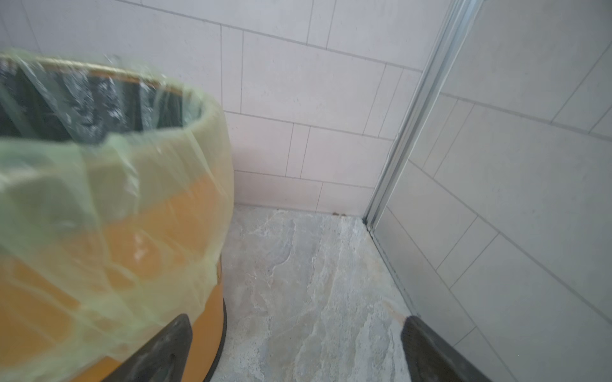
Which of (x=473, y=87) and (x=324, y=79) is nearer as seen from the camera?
(x=473, y=87)

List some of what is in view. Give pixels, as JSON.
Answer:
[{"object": "orange bin", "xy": [99, 248]}]

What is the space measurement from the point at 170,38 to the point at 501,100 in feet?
1.74

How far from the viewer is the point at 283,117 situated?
1.538ft

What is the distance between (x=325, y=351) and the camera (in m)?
0.30

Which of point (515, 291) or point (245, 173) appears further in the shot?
point (245, 173)

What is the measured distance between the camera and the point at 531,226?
0.25m

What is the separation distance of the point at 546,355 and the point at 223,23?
0.61m

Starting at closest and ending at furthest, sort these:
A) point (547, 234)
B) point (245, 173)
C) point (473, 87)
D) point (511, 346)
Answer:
point (547, 234) → point (511, 346) → point (473, 87) → point (245, 173)

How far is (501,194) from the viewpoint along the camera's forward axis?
0.29m

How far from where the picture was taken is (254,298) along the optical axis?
1.130 feet

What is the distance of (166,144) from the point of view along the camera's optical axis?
0.338 ft

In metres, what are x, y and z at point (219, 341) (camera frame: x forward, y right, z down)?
(0.270, -0.098, 0.163)

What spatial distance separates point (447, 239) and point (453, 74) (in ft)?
0.89

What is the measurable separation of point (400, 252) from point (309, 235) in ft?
0.68

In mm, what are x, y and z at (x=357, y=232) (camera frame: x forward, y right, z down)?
(529, 148, 71)

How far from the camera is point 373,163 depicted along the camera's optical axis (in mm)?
529

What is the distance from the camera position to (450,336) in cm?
34.4
